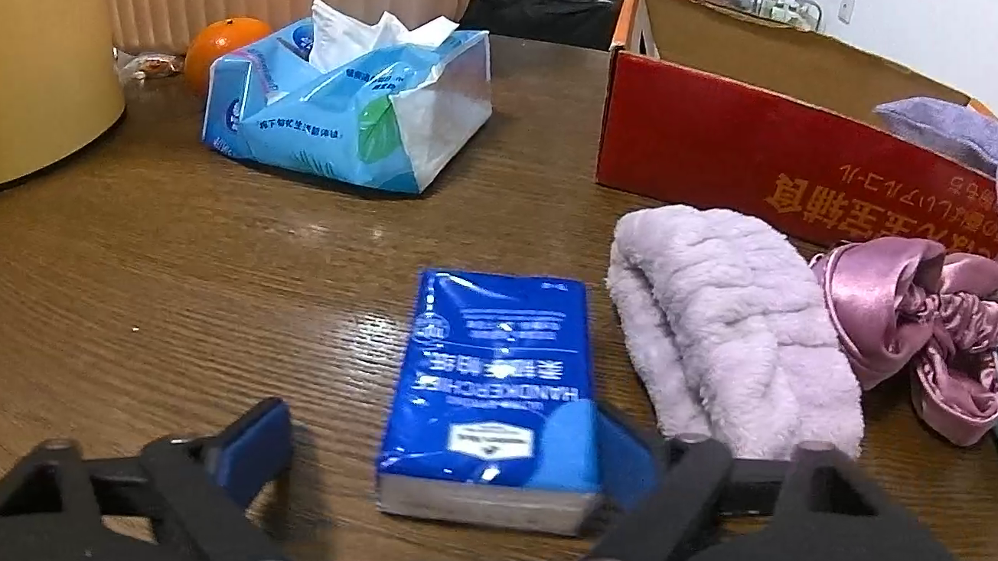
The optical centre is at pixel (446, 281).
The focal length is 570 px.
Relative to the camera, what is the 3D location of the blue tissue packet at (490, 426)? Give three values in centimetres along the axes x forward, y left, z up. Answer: (13.2, -1.2, -3.7)
